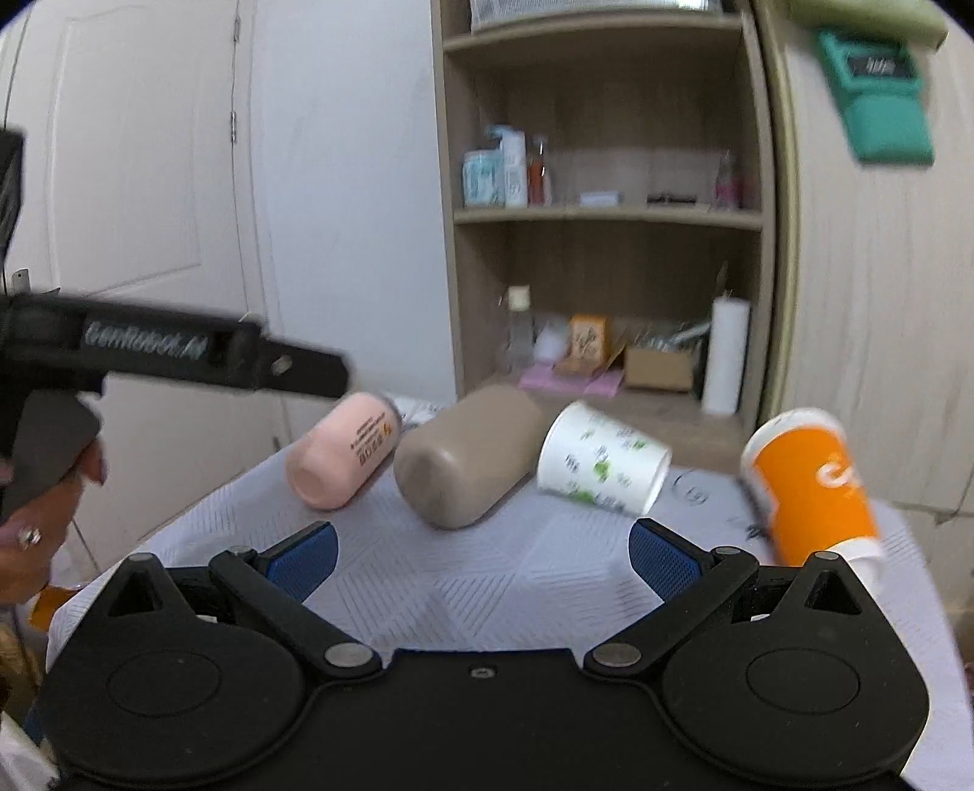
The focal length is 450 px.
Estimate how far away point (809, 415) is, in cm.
26.4
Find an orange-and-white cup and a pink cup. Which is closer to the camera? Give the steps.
Orange-and-white cup: at (809, 487), depth ≈ 22.2 cm
Pink cup: at (341, 457), depth ≈ 32.5 cm
Comparison: 22.2 < 32.5
Closer to the camera: orange-and-white cup
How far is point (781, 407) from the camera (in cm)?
50.1
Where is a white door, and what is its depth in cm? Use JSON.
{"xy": [134, 182], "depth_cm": 79.7}
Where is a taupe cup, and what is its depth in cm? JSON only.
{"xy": [462, 462], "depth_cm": 28.3}
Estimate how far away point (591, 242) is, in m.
0.85
